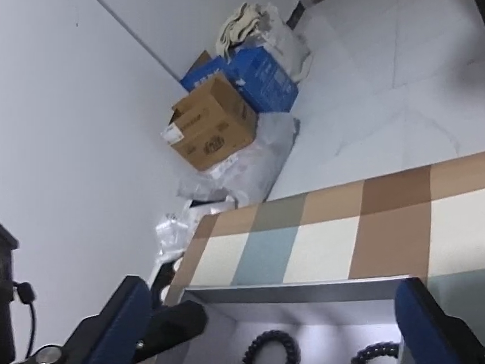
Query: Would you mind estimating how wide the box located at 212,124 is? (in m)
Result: roughly 0.298 m
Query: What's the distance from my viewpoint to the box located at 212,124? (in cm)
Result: roughly 116.1 cm
